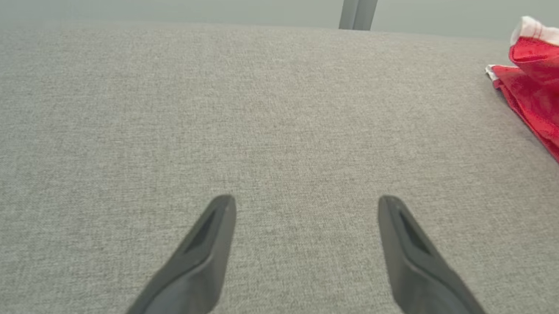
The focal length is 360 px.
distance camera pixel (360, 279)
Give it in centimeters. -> 16.0 centimeters
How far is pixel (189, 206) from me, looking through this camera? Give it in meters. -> 0.183 meters
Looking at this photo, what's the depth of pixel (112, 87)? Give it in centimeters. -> 26.1 centimeters
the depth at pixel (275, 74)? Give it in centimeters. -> 29.3 centimeters
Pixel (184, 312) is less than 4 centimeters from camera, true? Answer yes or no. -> no
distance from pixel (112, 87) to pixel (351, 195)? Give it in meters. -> 0.185 meters
